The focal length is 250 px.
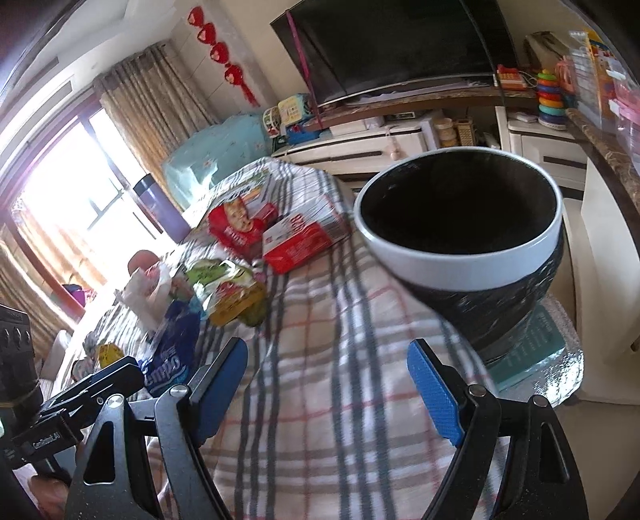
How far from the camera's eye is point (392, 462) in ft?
0.328

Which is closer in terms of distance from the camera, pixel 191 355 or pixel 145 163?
pixel 191 355

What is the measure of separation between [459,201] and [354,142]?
1.089 metres

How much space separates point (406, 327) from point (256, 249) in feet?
0.611

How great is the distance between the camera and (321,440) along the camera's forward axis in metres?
0.128

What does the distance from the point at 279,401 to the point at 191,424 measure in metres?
0.110

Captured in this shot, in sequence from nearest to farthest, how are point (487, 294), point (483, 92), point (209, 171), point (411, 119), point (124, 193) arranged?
1. point (487, 294)
2. point (483, 92)
3. point (411, 119)
4. point (209, 171)
5. point (124, 193)

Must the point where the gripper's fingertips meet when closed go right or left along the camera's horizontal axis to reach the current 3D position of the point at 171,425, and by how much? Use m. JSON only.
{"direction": "left", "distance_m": 0.047}

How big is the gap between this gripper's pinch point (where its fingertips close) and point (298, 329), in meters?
0.072

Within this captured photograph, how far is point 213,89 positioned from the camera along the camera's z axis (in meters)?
1.809

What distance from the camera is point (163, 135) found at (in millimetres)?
1758

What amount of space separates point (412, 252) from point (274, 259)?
0.470ft

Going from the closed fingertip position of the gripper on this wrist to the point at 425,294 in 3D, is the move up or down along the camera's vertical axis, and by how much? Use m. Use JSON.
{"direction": "up", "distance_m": 0.021}

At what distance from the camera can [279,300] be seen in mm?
231

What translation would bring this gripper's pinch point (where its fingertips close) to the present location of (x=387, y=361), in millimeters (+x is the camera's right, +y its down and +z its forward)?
(38, 18, 14)

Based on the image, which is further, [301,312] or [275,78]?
[275,78]

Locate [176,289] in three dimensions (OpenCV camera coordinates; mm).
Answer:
(-207, 22, 298)

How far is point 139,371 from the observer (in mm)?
127

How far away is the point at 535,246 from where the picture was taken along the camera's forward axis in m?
0.115

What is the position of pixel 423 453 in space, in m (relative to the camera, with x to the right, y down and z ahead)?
(0.052, 0.095, 0.098)

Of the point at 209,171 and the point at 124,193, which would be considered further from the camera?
the point at 124,193

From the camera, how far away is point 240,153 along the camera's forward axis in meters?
1.592

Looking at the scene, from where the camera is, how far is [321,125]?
1241 millimetres

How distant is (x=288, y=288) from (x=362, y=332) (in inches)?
3.95

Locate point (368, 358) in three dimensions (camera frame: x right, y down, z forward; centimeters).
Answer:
(2.8, 5.4, 15.0)

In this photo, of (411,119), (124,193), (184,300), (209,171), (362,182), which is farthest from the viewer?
(124,193)

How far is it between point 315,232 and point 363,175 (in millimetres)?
1251
